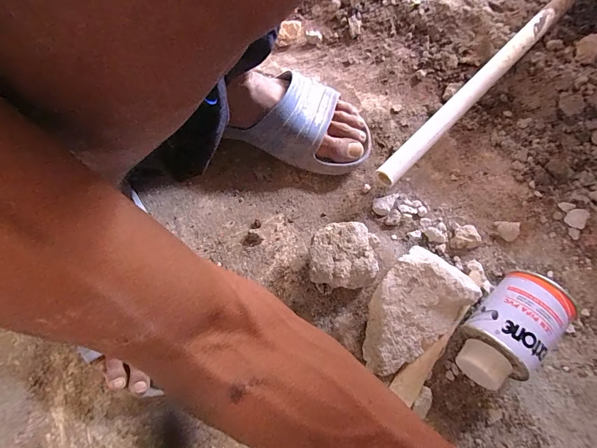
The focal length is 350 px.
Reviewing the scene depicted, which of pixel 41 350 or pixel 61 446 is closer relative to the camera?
pixel 61 446

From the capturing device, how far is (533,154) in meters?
0.457

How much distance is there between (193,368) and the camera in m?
0.169

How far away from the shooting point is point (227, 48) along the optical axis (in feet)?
0.414

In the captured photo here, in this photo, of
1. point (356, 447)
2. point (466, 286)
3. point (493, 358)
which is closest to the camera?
point (356, 447)

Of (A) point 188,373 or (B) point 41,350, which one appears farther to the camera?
(B) point 41,350

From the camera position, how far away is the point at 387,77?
0.513 metres

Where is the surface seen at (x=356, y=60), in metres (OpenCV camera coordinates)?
(0.089, -0.249, 0.529)

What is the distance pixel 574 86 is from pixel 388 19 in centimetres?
27.7

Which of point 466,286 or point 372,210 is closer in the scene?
point 466,286

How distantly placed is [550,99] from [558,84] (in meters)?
0.021

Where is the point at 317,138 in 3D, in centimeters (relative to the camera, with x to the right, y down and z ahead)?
(2.3, -10.3, 41.9)

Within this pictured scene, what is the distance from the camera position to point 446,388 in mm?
348

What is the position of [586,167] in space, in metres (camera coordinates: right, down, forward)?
(0.366, -0.072, 0.442)

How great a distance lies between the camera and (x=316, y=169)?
43.8cm

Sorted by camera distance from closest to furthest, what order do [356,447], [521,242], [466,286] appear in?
[356,447], [466,286], [521,242]

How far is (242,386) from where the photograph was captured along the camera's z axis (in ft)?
0.576

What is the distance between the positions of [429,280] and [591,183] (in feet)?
0.912

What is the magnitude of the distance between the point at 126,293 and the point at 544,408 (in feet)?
1.270

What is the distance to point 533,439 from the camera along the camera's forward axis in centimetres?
31.7

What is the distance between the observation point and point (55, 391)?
0.336 meters

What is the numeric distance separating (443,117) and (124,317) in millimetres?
422

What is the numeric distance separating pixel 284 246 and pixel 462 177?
0.810ft
